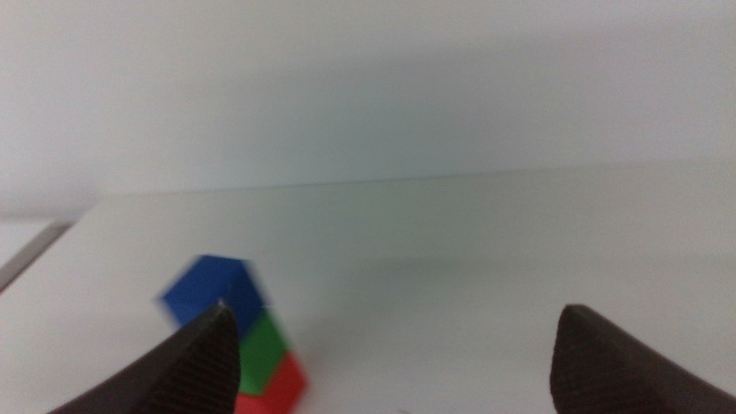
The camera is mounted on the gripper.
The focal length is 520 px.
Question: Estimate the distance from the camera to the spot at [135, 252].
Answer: The depth is 66.6 centimeters.

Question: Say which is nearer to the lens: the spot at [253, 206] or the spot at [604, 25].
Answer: The nearer one is the spot at [604, 25].

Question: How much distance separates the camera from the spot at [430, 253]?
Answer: Roughly 55.7 centimeters.

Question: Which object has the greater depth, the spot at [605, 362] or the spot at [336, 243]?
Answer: The spot at [336, 243] is further.

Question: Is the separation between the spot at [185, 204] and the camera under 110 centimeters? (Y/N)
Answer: Y

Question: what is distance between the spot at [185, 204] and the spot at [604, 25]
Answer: Best guess: 56.2 centimeters.

